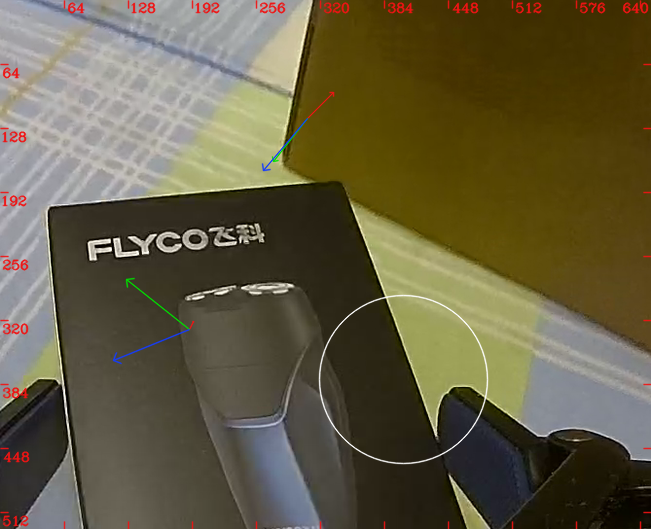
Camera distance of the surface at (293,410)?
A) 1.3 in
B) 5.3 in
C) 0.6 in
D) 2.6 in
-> B) 5.3 in
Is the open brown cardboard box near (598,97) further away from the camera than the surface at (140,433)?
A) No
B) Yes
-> B) Yes
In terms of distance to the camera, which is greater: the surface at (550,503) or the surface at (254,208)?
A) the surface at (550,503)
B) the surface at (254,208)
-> B) the surface at (254,208)
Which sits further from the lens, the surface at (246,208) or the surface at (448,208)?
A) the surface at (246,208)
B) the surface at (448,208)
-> B) the surface at (448,208)
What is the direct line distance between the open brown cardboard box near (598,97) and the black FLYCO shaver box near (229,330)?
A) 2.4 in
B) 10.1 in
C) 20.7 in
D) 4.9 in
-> D) 4.9 in
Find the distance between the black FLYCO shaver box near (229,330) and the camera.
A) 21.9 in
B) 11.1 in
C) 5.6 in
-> C) 5.6 in
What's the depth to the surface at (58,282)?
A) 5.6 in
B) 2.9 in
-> A) 5.6 in
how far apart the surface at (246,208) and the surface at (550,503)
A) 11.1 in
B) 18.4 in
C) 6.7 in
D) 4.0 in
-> D) 4.0 in
